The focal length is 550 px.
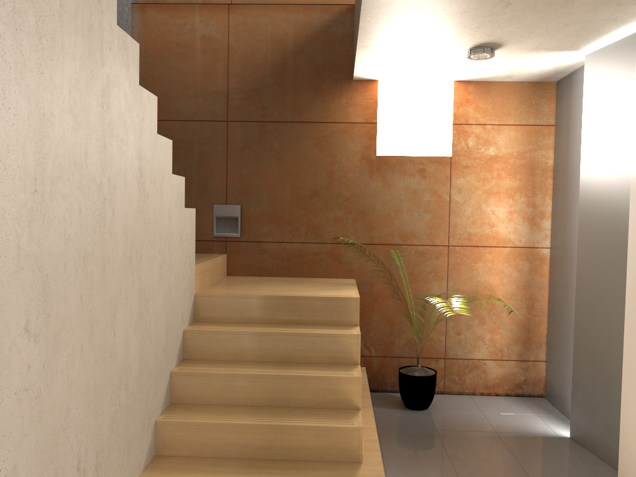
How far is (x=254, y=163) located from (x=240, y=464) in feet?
8.08

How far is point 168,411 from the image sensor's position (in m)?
2.91

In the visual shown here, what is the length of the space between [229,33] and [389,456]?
336cm

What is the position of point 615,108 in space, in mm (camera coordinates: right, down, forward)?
(1751, -767, 3245)

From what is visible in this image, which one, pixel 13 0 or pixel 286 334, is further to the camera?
pixel 286 334

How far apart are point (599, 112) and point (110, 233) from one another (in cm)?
292

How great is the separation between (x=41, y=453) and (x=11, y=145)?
3.08 feet

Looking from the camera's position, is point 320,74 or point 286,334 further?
point 320,74

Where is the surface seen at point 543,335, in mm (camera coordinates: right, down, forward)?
(1817, 782, 4434)

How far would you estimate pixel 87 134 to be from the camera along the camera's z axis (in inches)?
77.5

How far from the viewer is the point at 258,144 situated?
4453 millimetres

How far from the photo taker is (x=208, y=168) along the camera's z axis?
448 cm

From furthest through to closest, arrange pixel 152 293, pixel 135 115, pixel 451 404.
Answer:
pixel 451 404
pixel 152 293
pixel 135 115

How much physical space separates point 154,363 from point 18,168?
1.46 m

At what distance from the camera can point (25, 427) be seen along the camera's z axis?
1614 millimetres

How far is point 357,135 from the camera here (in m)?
4.42

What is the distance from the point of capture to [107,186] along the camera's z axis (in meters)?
2.15

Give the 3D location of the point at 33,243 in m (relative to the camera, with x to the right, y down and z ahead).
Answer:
(-0.84, 0.02, 1.63)

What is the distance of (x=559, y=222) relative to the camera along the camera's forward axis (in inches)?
166

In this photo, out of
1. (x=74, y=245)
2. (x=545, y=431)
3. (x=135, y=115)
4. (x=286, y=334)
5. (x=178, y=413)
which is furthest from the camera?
(x=545, y=431)

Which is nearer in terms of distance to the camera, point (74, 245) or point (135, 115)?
point (74, 245)

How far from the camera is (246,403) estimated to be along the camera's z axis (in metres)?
3.02

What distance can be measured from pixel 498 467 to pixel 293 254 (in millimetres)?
2153
